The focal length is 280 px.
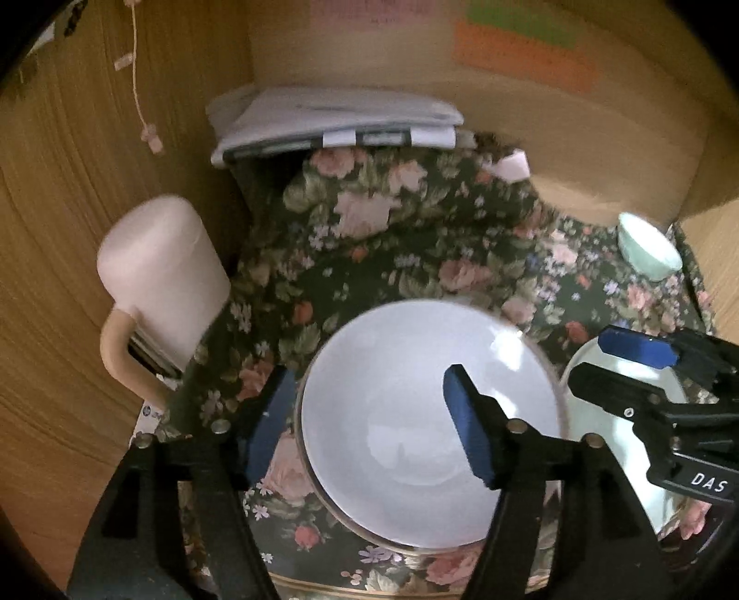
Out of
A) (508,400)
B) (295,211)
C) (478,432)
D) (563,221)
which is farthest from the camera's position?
(563,221)

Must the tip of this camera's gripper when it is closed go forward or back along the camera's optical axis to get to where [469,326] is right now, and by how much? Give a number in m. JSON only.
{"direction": "forward", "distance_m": 0.045}

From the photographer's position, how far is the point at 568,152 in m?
0.299

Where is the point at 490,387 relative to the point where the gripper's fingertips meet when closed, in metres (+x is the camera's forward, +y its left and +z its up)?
(0.039, -0.080, -0.025)

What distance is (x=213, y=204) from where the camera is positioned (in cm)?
24.5

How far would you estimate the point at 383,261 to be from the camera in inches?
11.30

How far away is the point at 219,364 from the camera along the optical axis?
175mm

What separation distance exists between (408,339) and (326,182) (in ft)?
0.498

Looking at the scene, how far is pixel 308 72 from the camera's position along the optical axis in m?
0.272

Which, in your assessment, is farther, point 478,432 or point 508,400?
point 508,400

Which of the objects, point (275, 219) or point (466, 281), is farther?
point (466, 281)

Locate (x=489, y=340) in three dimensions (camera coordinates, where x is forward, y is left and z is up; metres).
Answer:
(0.171, -0.078, -0.028)

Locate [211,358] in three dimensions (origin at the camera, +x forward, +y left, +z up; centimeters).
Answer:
(16.6, 10.6, -4.1)

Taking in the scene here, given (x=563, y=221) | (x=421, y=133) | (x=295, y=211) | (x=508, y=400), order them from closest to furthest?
(x=508, y=400) < (x=421, y=133) < (x=295, y=211) < (x=563, y=221)

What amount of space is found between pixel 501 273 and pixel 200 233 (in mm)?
279

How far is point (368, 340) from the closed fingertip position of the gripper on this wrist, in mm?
42

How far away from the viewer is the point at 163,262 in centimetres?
12.5

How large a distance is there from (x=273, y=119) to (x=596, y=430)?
389 mm

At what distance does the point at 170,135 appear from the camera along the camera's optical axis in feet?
0.543

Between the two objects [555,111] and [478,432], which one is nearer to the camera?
[478,432]

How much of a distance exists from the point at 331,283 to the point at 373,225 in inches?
2.72

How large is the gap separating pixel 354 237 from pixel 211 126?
197 millimetres

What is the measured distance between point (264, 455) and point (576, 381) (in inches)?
5.38

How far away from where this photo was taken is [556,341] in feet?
0.733

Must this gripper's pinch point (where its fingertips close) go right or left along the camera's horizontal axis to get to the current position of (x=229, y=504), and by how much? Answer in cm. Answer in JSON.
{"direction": "left", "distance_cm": 3.0}

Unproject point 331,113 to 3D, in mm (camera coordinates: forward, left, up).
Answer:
(210, 34, 163)

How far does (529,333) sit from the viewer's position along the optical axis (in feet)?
0.760
